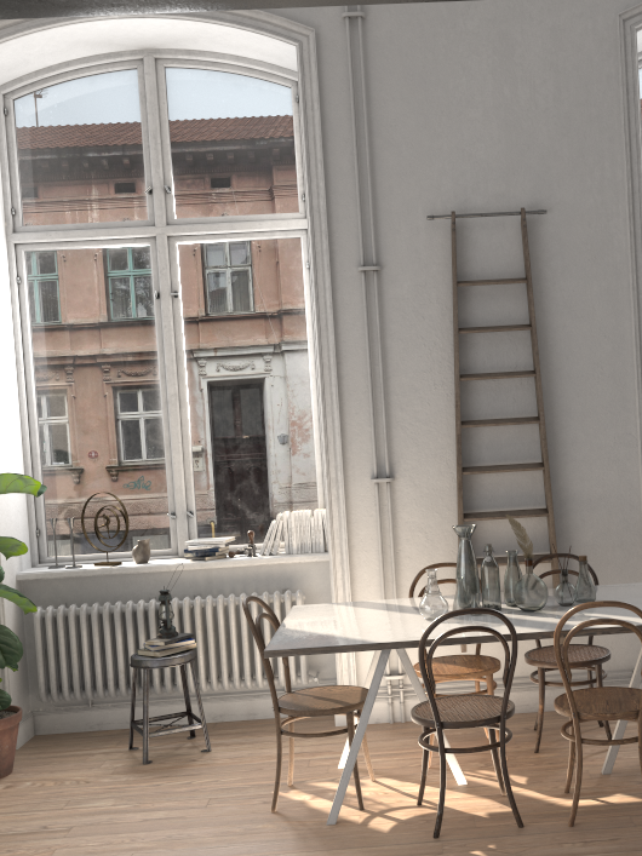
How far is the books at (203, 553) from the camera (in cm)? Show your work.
Edges: (184, 554), (227, 551)
Actual span ≈ 25.0 cm
Apparent span = √((227 − 184)² + (554 − 551)²) = 43 px
Focal length ≈ 1070 px
Distance = focal length × actual span ÷ apparent span = 1070 × 25.0 ÷ 43 = 622.1 cm
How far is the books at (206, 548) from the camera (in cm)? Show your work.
Edges: (184, 547), (227, 549)
Actual span ≈ 24.7 cm
Apparent span = √((227 − 184)² + (549 − 547)²) = 43 px
Distance = focal length × actual span ÷ apparent span = 1070 × 24.7 ÷ 43 = 614.6 cm
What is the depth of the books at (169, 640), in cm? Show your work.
Edges: (144, 644), (193, 636)
Actual span ≈ 26.5 cm
Apparent span = √((193 − 144)² + (644 − 636)²) = 50 px
Distance = focal length × actual span ÷ apparent span = 1070 × 26.5 ÷ 50 = 567.1 cm
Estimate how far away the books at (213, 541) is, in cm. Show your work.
Edges: (185, 543), (234, 540)
Actual span ≈ 28.6 cm
Apparent span = √((234 − 185)² + (543 − 540)²) = 49 px
Distance = focal length × actual span ÷ apparent span = 1070 × 28.6 ÷ 49 = 624.5 cm
